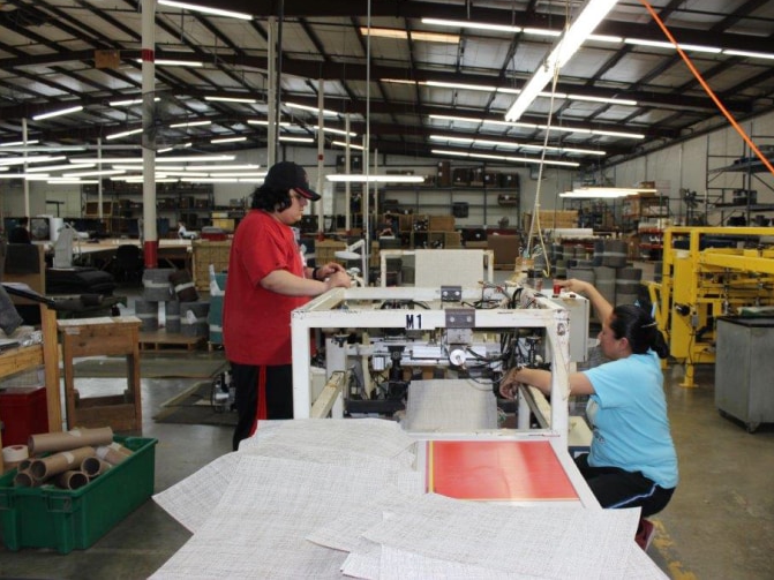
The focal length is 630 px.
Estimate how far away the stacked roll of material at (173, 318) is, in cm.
704.5
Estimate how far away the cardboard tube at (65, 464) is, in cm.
276.4
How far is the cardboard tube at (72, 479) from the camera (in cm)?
275.4
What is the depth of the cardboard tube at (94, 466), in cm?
286.1
